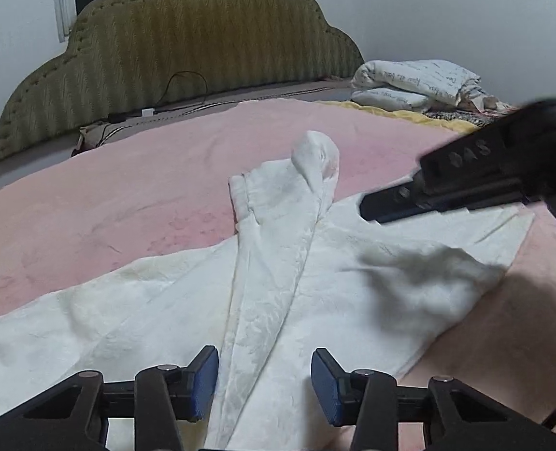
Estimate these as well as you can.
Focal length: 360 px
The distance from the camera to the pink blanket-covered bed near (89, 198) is 17 inches.
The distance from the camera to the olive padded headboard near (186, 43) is 57 inches.
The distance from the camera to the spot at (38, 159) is 48 inches.
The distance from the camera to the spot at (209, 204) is 14 inches.
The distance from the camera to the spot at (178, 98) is 60 inches.
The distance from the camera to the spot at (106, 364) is 6 inches.
